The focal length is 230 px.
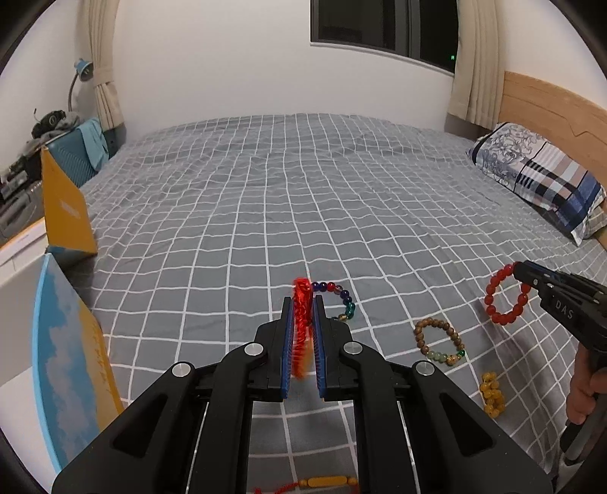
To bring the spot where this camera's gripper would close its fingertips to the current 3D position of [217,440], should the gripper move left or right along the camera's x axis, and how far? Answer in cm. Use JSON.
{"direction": "left", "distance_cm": 1.9}

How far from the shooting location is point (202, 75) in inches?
30.00

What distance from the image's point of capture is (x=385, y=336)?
21.3 cm

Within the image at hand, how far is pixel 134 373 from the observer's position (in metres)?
0.160

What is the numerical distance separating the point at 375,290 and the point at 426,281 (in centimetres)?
7.9

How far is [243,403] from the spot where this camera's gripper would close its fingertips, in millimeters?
82

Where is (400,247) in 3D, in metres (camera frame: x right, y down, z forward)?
(0.147, -0.004, 0.332)

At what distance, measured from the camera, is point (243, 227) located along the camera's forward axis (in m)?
0.368

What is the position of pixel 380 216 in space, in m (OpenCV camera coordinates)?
(0.143, -0.061, 0.409)

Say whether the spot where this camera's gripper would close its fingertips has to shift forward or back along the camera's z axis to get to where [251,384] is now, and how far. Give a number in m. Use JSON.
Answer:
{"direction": "back", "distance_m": 0.069}

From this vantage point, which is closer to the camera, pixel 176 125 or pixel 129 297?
pixel 129 297

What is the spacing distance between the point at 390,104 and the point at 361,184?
2.472ft

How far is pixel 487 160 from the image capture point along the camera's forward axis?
2.286 ft

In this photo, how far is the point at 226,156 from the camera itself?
0.683m

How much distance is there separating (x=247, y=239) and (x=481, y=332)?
0.345 meters

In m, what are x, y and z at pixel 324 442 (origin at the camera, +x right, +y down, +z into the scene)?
(0.017, 0.154, 0.139)

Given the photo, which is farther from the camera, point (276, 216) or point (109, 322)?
point (276, 216)

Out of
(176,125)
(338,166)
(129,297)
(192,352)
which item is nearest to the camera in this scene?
(192,352)

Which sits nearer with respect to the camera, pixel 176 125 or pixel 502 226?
pixel 502 226

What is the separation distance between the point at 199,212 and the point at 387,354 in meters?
0.392

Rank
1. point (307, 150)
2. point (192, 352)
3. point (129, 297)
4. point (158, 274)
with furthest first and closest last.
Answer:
1. point (307, 150)
2. point (158, 274)
3. point (129, 297)
4. point (192, 352)

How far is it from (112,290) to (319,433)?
0.307 meters

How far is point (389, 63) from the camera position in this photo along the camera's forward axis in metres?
0.796

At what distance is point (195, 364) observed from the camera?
0.597 feet

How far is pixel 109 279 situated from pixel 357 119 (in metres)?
1.060

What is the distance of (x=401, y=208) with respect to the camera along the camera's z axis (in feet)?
1.475

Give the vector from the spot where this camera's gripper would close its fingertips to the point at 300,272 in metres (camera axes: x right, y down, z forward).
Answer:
(-0.002, -0.007, 0.155)
